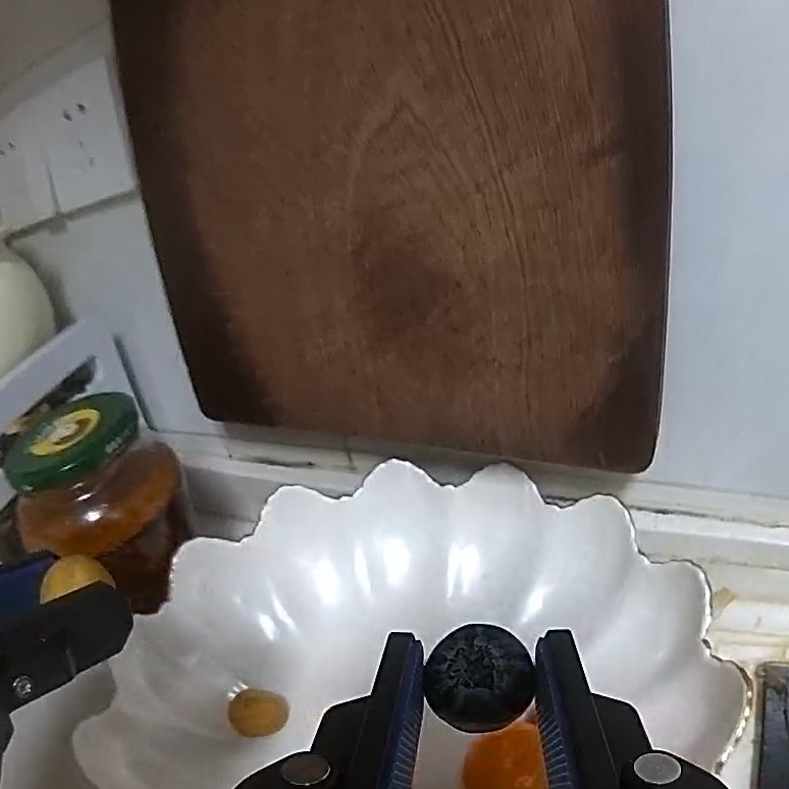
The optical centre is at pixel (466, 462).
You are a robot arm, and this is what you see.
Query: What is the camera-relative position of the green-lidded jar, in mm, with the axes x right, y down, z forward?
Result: (-184, 2, 271)
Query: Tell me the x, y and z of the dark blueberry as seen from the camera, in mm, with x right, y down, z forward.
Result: (0, 37, 114)
